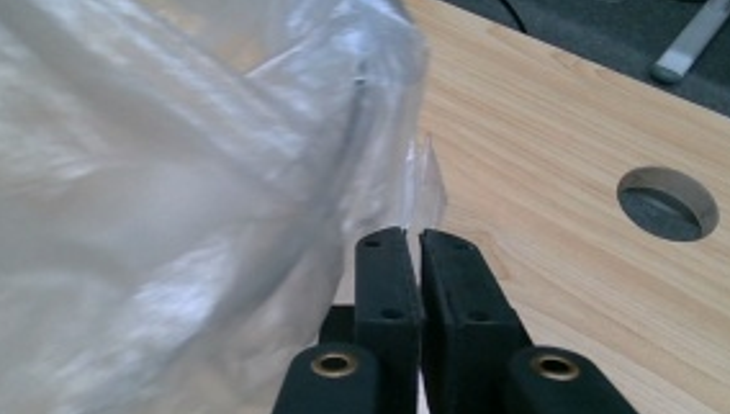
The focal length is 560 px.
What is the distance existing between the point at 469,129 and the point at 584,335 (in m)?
0.133

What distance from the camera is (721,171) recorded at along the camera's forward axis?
0.300m

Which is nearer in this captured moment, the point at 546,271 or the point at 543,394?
the point at 543,394

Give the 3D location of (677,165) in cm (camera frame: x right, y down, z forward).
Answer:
(16.8, -2.2, 30.2)

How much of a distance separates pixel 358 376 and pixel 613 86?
32.8 cm

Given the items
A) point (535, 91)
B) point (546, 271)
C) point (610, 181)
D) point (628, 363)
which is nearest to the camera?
point (628, 363)

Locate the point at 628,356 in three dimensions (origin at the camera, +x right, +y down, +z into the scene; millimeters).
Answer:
(112, 63, 233)

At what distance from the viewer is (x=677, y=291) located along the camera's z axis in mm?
253

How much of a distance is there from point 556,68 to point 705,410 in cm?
21.6

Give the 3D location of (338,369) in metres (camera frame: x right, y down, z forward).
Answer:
(-0.003, 0.021, 0.071)

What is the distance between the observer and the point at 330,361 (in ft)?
0.236

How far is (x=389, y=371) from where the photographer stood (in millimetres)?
78

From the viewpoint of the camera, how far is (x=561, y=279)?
0.843 ft

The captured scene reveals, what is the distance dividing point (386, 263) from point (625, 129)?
0.270 meters

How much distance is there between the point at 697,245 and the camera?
0.269 meters

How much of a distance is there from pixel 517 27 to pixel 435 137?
129.7cm

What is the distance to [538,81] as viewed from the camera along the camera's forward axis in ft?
1.134

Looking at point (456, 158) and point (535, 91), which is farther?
point (535, 91)

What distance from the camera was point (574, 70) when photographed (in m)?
0.351

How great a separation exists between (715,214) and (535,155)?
94 millimetres

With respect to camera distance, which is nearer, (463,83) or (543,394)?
(543,394)

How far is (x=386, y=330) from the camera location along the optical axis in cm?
7.8

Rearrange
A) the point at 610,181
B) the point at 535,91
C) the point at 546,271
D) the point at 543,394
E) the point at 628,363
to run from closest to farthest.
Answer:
the point at 543,394
the point at 628,363
the point at 546,271
the point at 610,181
the point at 535,91
